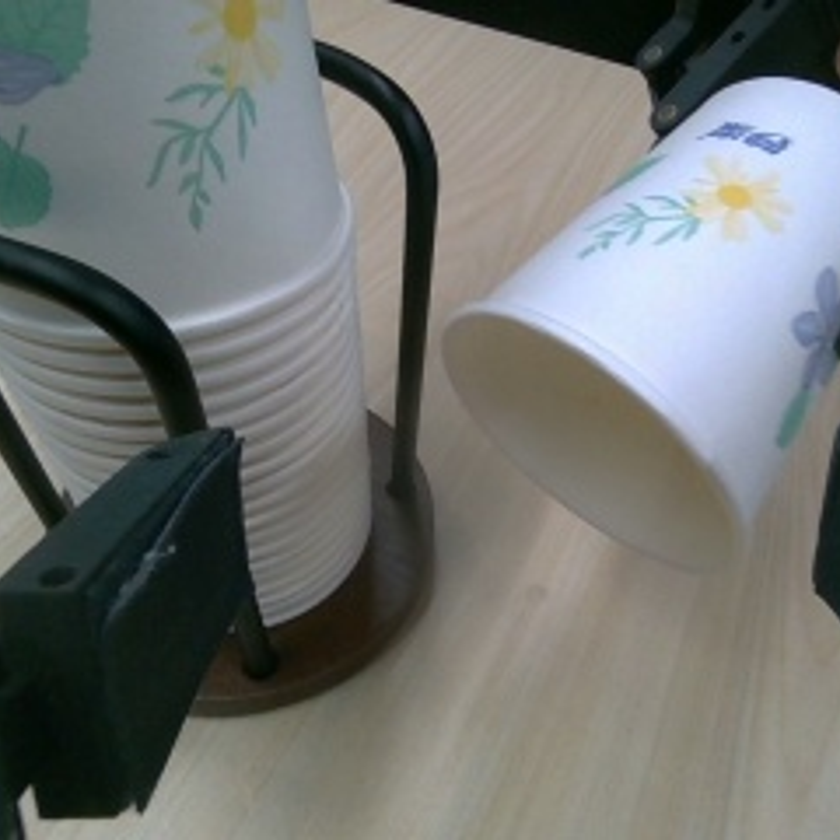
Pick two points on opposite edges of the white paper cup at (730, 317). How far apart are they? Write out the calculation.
Real span ≈ 5.6 cm
Opposite edges: (560, 232), (832, 368)
Span in pixels = √((832 − 560)² + (368 − 232)²) = 304 px
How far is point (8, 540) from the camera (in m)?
0.216
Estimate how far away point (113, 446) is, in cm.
13.9
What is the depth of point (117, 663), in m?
0.065
